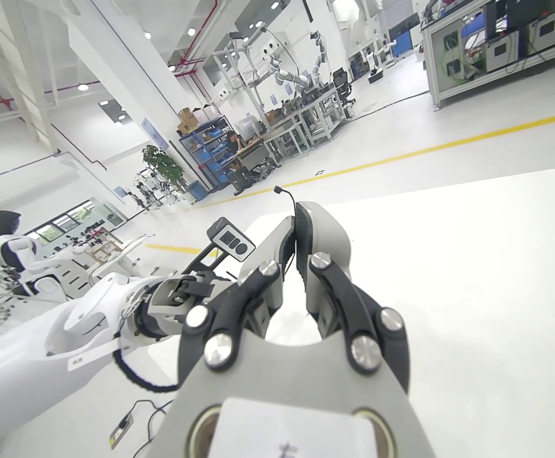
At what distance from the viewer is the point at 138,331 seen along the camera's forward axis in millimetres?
209

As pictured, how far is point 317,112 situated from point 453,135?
232.7cm

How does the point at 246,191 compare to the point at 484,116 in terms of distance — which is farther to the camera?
the point at 246,191

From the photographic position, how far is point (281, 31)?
520.0cm

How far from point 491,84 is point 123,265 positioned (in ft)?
16.224

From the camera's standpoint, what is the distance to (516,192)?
0.374 metres

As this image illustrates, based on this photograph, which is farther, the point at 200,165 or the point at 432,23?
the point at 200,165

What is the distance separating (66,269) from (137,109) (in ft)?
10.559

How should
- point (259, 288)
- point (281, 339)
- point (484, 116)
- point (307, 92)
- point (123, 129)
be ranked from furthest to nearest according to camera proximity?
point (123, 129) > point (307, 92) > point (484, 116) > point (281, 339) > point (259, 288)

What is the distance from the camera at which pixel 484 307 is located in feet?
0.867

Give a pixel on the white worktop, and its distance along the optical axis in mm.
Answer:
[455, 250], 344 mm

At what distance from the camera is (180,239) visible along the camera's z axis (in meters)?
3.431

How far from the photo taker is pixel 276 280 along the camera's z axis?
84mm

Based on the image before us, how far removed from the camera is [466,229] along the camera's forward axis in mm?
365

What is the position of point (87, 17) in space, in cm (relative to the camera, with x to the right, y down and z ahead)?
(-351.7, -333.6, 323.4)

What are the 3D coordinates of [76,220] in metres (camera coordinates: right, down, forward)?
(-5.932, 0.168, 5.261)

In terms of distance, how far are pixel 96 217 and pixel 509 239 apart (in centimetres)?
790.8

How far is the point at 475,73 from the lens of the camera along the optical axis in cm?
231.2
